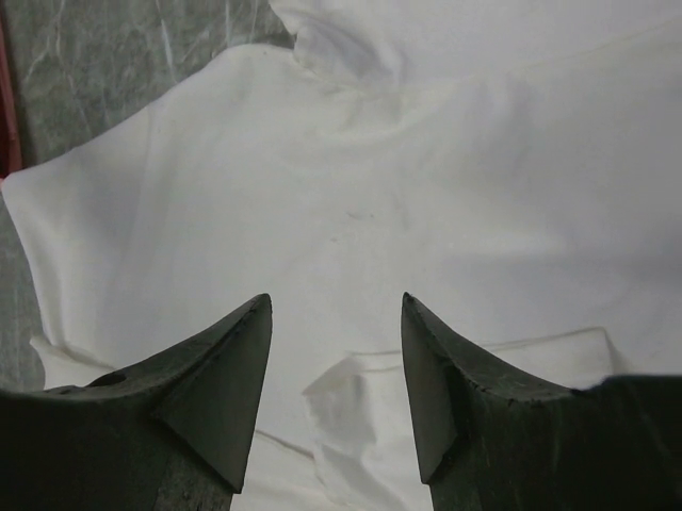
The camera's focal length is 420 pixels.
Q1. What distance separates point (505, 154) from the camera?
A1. 20.4 cm.

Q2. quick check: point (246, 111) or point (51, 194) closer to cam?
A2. Point (246, 111).

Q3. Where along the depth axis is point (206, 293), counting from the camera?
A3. 33.1 cm.

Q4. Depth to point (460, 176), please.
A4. 21.6 cm.

